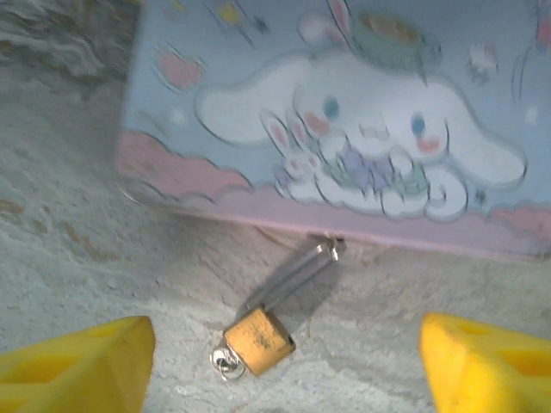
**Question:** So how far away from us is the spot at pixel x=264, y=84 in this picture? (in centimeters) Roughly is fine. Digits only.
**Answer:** 13

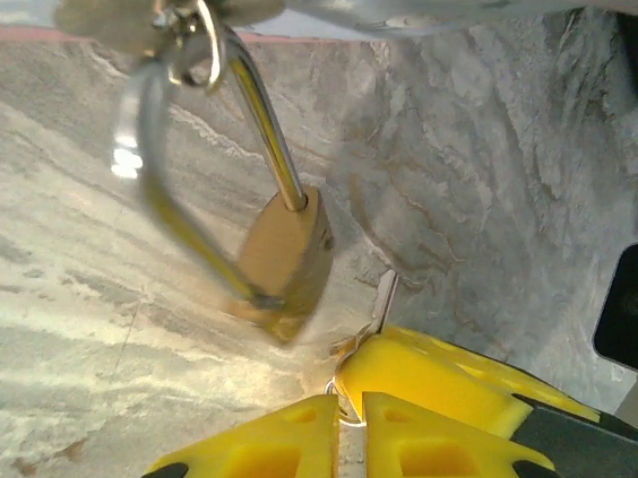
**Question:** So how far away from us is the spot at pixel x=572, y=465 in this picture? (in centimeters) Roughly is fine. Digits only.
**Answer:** 9

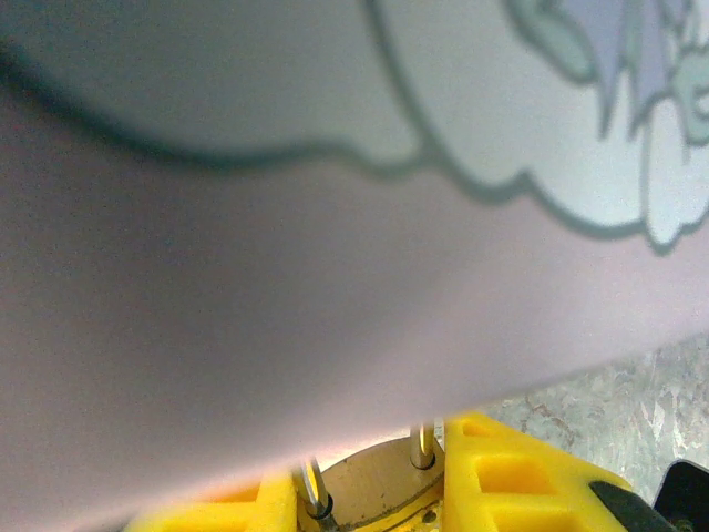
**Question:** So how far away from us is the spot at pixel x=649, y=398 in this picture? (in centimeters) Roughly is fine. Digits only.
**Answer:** 28

